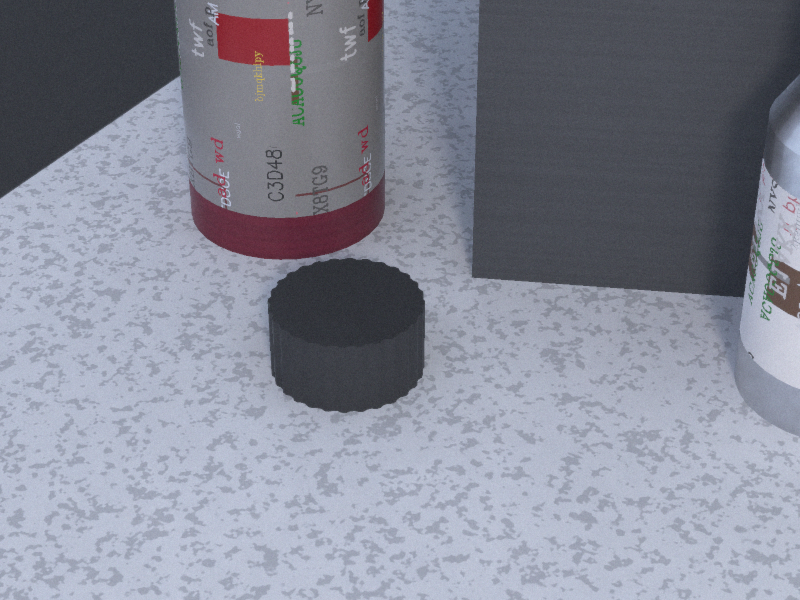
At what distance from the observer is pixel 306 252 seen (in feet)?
1.734

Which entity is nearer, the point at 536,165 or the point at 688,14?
the point at 688,14

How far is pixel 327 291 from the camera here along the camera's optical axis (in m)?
0.477

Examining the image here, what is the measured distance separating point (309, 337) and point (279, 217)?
7.1 cm

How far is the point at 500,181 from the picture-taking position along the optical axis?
0.501 meters

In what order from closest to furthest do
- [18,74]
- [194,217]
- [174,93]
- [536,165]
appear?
1. [536,165]
2. [194,217]
3. [174,93]
4. [18,74]

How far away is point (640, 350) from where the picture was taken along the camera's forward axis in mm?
491

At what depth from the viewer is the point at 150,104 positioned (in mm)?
610

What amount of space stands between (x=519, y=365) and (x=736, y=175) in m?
0.081

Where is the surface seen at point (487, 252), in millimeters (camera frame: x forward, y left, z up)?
(515, -26, 14)

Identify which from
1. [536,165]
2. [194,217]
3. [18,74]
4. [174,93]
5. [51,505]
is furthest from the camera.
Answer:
[18,74]

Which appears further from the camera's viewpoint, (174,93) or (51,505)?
(174,93)

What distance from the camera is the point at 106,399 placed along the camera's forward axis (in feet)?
1.551

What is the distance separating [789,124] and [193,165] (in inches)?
7.42

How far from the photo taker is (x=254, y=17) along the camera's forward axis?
19.04 inches

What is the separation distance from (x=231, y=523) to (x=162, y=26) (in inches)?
78.58

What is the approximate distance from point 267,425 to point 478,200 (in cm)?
9.5

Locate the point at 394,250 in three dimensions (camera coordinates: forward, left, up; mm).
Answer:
(533, 2, 15)

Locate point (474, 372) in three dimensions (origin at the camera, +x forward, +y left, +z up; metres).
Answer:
(0.483, -0.021, -0.020)

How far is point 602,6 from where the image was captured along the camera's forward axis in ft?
1.529

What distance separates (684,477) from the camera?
1.464 feet

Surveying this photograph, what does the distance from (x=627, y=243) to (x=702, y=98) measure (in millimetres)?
51

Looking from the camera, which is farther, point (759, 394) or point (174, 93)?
point (174, 93)
